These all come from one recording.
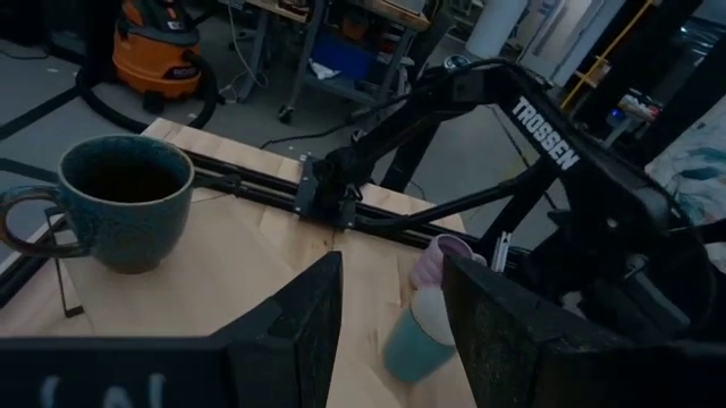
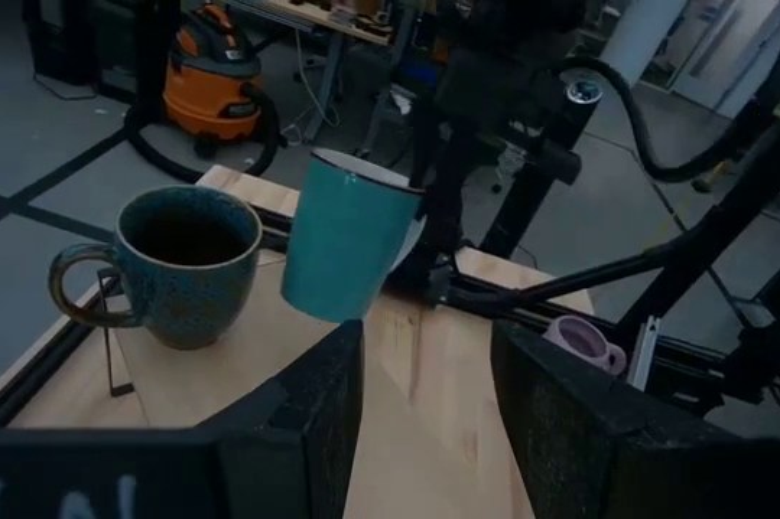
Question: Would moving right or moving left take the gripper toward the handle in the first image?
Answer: left

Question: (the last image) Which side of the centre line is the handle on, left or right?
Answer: left

